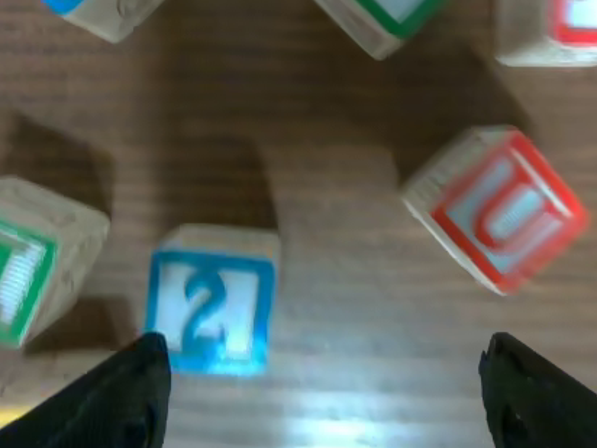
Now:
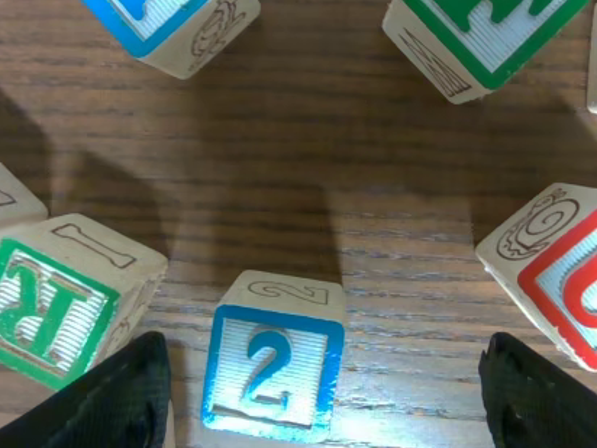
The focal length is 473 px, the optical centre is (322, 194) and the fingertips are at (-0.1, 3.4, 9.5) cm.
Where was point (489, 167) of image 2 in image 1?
[408, 116]
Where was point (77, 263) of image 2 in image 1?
[14, 218]
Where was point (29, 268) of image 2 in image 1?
out of view
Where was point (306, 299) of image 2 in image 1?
[239, 242]
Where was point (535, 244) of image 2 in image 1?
[446, 181]
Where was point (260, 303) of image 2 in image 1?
[194, 246]
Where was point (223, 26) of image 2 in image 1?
out of view
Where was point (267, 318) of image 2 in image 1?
[202, 260]
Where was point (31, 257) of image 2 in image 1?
out of view
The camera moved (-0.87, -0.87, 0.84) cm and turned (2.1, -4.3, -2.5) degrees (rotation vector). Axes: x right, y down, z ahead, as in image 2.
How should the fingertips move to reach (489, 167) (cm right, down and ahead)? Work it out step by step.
Match in image 1: (408, 116)
Lens distortion: small
Corrected for the turn = (408, 116) rotated by (-2.1, 4.3, 2.5) degrees = (448, 137)
Disparity in x = 448 - 489 = -41 px
Pixels from centre = 448 - 322 = 126 px
Depth = (focal length × move right - pixels from centre × move ahead) / disparity = (473 × (-0.87) - 126 × 0.84) / (-41) = (-411.51 - 105.84) / (-41) = -517.35 / (-41) = 12.6 cm
Right of the camera = (x - centre x) × depth / focal length = (489 - 322) × 12.6 / 473 = 4.4 cm
Down from the camera = (y - centre y) × depth / focal length = (167 - 194) × 12.6 / 473 = -0.7 cm
From the fingertips = (right, down, depth) - fingertips = (4.4, -0.7, 12.6) - (-0.1, 3.4, 9.5) = (4.5, -4.1, 3.1) cm
Between the fingers? no
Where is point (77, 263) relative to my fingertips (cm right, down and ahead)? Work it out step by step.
Match in image 1: (14, 218)
Lens distortion: small
Corrected for the turn = (14, 218) rotated by (-2.1, 4.3, 2.5) degrees = (61, 222)
Disparity in y = 222 - 263 = -41 px
Pixels from centre = 222 - 194 = 28 px
Depth = (focal length × move down - pixels from centre × move ahead) / disparity = (473 × (-0.87) - 28 × 0.84) / (-41) = (-411.51 - 23.52) / (-41) = -435.03 / (-41) = 10.6 cm
Right of the camera = (x - centre x) × depth / focal length = (77 - 322) × 10.6 / 473 = -5.5 cm
Down from the camera = (y - centre y) × depth / focal length = (263 - 194) × 10.6 / 473 = 1.5 cm
From the fingertips = (right, down, depth) - fingertips = (-5.5, 1.5, 10.6) - (-0.1, 3.4, 9.5) = (-5.4, -1.9, 1.1) cm
Between the fingers? no
